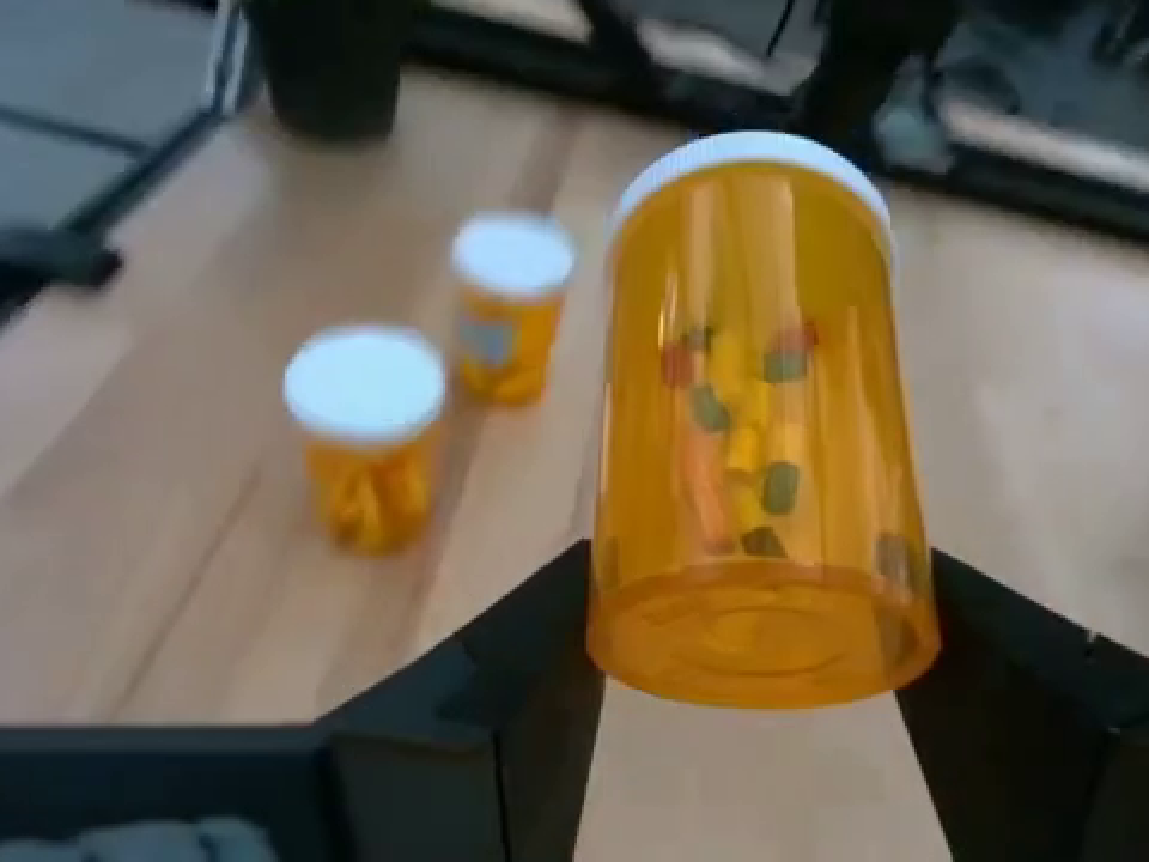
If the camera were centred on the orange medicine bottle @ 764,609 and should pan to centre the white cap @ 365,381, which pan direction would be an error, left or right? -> right
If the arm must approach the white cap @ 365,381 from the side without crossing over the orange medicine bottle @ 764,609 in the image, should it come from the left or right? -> left
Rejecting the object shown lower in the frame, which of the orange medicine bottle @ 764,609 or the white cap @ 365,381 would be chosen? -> the white cap
